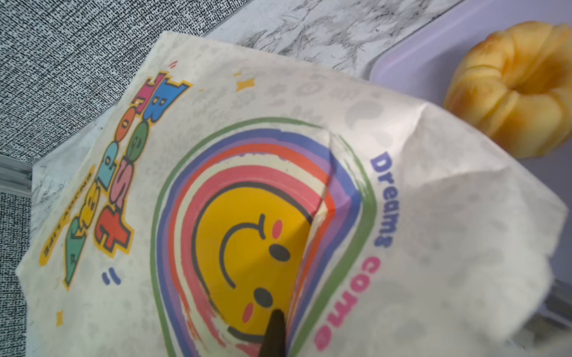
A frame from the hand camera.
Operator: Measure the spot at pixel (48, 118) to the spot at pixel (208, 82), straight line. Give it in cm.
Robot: 44.2
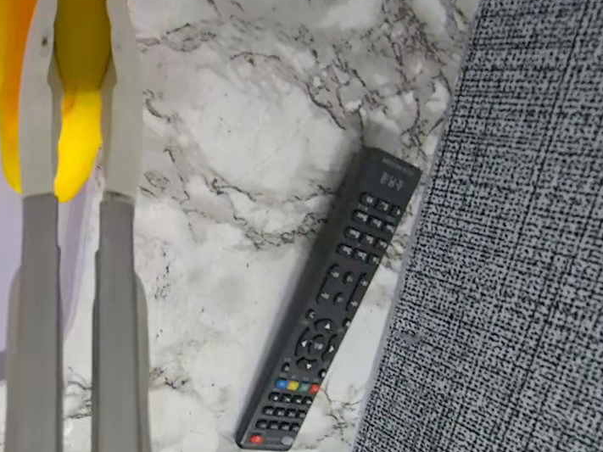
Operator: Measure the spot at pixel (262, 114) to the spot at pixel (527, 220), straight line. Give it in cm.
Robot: 22.0
